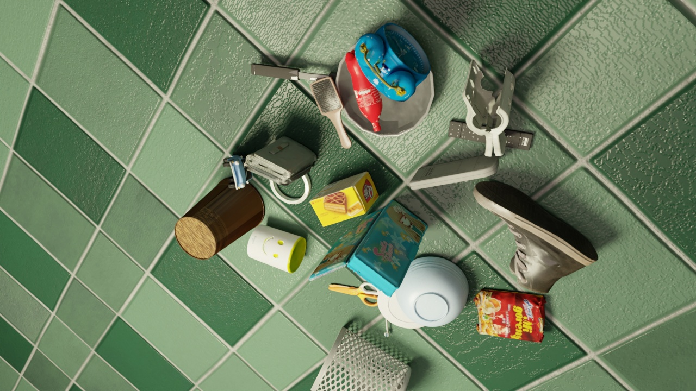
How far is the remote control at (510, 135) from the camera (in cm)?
86.3
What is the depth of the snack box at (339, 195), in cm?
98.3
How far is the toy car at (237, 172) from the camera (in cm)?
102.5
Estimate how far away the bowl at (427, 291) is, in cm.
99.7
